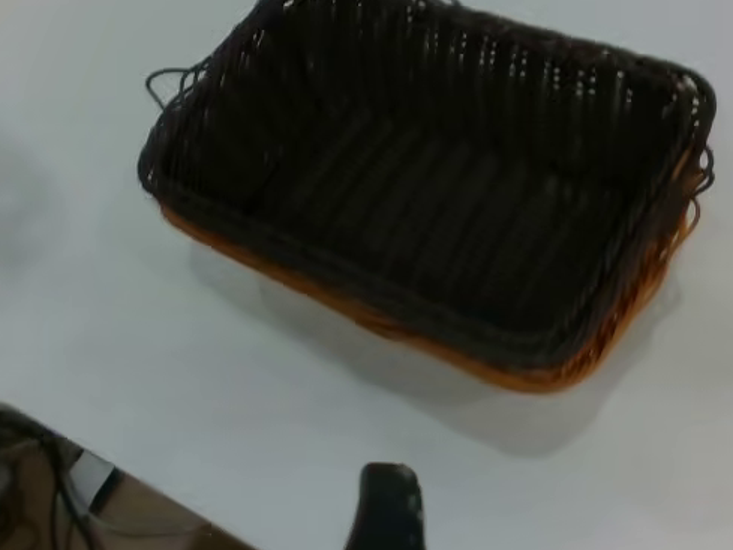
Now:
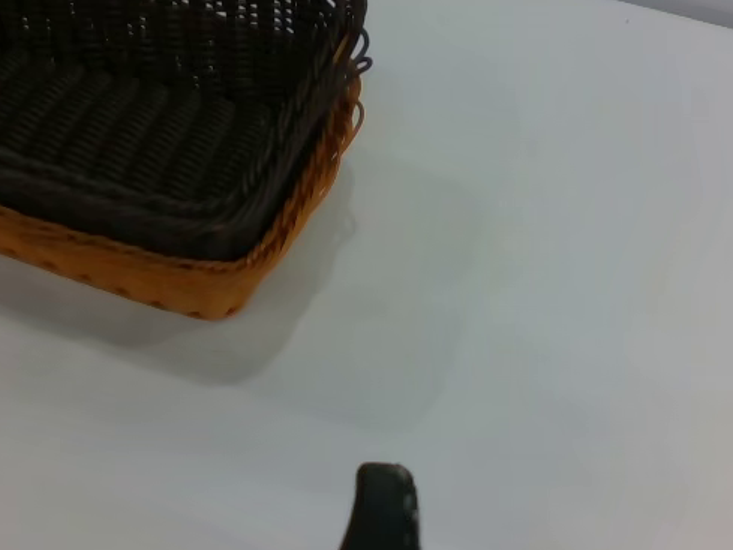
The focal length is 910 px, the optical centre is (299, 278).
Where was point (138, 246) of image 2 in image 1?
[458, 353]
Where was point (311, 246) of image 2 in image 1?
[629, 337]
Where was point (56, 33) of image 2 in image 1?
[395, 97]
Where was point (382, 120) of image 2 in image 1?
[724, 197]
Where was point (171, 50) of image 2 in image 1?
[504, 122]
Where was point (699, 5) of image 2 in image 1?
out of view
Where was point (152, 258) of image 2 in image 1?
[470, 365]
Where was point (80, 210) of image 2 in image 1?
[408, 321]
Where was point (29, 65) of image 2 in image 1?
[368, 125]
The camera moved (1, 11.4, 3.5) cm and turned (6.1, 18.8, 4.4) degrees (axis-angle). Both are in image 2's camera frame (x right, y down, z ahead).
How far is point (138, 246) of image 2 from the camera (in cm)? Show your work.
Same point in image 1: (458, 353)
Lens distortion: small
With the camera's turn undone = (458, 353) rotated by (-6.1, -18.8, -4.4) degrees = (166, 451)
Shift in y = 451 - 246 = 205 px
Pixels from centre = 451 - 278 = 173 px
Depth = (focal length · move down - pixels from centre · move ahead) / shift = (910 · 11.4 - 173 · 3.5) / 205 = (10374 - 605.5) / 205 = 9768.5 / 205 = 47.7 cm
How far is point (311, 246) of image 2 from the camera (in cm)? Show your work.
Same point in image 1: (629, 337)
Lens distortion: small
With the camera's turn undone = (629, 337) rotated by (-6.1, -18.8, -4.4) degrees = (326, 416)
Shift in y = 416 - 246 = 170 px
Pixels from centre = 416 - 278 = 138 px
Depth = (focal length · move down - pixels from centre · move ahead) / shift = (910 · 11.4 - 138 · 3.5) / 170 = (10374 - 483) / 170 = 9891 / 170 = 58.2 cm
